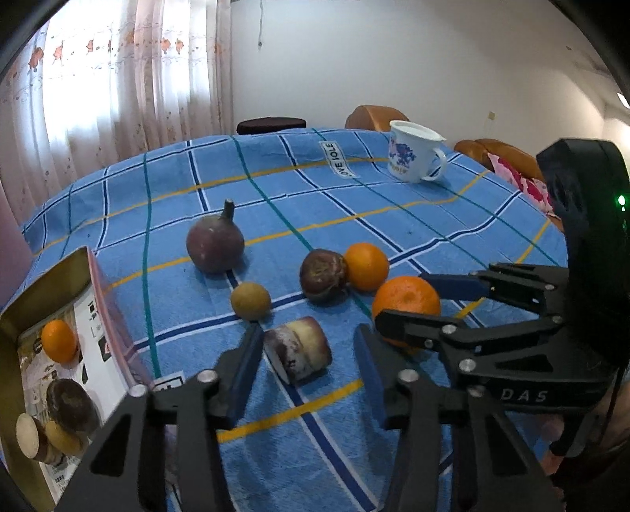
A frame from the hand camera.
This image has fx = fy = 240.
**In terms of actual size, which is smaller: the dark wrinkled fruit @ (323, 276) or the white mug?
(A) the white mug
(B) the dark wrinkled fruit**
(B) the dark wrinkled fruit

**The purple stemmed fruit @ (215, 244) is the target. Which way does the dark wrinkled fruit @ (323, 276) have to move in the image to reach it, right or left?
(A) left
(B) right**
(A) left

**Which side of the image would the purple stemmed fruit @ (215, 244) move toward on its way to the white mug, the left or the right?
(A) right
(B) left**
(A) right

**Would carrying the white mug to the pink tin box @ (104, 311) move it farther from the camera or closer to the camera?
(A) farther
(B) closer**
(B) closer

